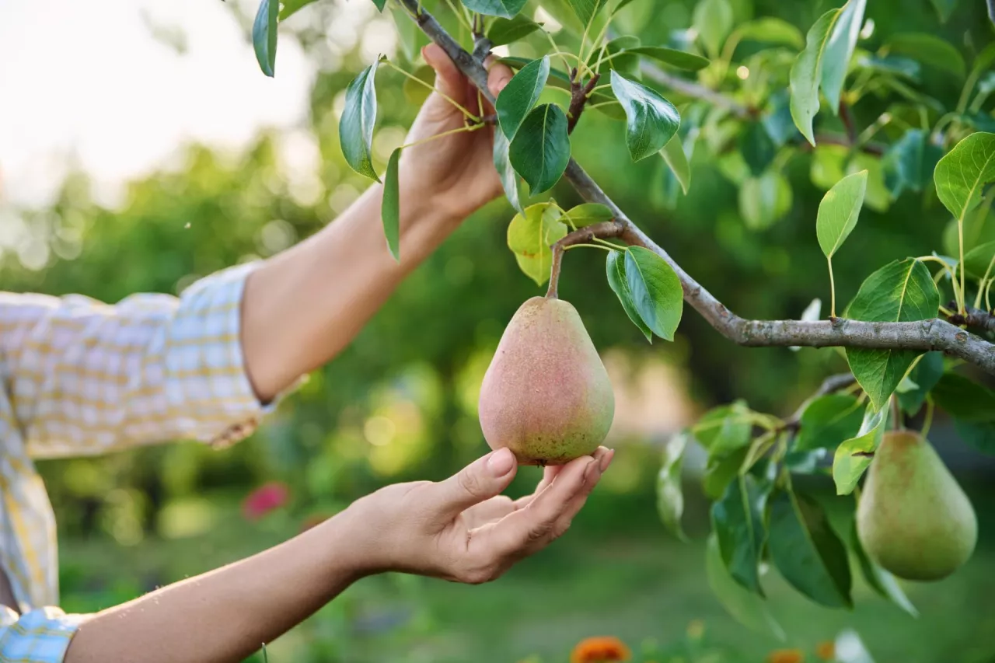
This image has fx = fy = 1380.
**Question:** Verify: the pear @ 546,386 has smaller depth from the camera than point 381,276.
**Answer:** yes

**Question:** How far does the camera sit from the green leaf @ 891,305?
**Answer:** Estimated at 29.3 in.

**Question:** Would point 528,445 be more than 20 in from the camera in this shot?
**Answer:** yes

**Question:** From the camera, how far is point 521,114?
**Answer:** Roughly 28.0 in.

